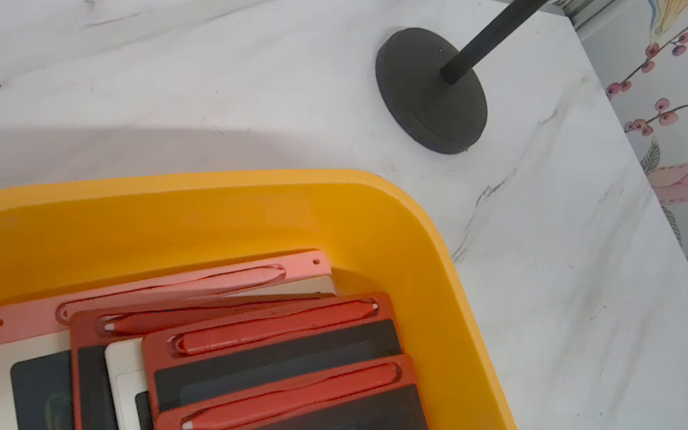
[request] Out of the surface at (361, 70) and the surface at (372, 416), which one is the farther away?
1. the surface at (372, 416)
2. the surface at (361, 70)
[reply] 2.
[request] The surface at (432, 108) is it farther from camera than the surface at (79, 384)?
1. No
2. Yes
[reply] 2.
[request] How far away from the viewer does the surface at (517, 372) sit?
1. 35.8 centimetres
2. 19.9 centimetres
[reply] 1.
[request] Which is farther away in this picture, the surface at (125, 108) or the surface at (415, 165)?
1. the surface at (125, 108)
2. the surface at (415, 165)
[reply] 2.
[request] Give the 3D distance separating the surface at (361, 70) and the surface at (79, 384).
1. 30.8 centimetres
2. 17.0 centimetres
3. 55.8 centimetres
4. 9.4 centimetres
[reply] 1.
